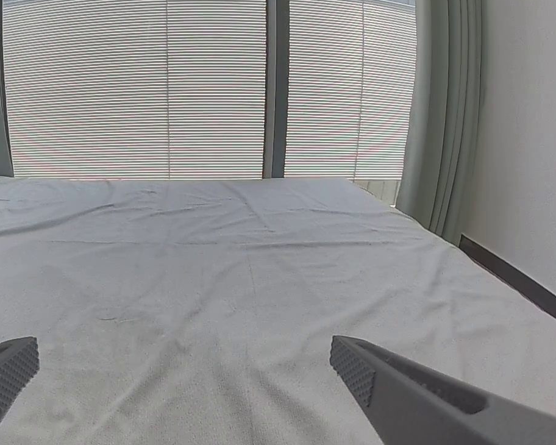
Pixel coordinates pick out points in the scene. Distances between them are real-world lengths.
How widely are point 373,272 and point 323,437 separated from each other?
1.510 ft

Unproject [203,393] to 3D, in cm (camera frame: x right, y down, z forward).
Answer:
(-8.9, 23.7, 40.2)

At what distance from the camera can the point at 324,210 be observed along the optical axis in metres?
1.150

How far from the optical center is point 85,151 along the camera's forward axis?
4.379 feet

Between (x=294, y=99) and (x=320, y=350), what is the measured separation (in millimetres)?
1238

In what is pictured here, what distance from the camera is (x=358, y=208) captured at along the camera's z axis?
3.945ft

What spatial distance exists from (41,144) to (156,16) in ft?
2.894

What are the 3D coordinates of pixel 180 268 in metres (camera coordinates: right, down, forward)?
(-0.215, 0.108, 0.691)

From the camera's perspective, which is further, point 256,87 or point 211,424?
point 256,87

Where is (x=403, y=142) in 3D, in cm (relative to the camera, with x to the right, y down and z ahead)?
(69.4, -41.0, 168.7)

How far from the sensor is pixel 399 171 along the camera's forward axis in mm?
1734

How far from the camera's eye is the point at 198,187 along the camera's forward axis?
4.217 feet

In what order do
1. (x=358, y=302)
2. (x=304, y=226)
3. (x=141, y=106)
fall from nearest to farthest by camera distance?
(x=358, y=302), (x=304, y=226), (x=141, y=106)

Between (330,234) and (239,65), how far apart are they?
0.984 metres

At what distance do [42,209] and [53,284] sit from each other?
1.679 ft

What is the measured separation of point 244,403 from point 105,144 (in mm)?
1396

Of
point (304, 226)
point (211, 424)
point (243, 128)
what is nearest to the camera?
point (211, 424)

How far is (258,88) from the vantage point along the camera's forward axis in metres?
1.498

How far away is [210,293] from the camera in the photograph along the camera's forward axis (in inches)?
24.51

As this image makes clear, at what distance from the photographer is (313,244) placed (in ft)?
2.900

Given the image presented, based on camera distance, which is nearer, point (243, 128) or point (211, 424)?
point (211, 424)

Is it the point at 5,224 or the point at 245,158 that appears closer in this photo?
the point at 5,224

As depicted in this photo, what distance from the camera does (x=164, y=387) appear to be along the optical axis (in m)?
0.400
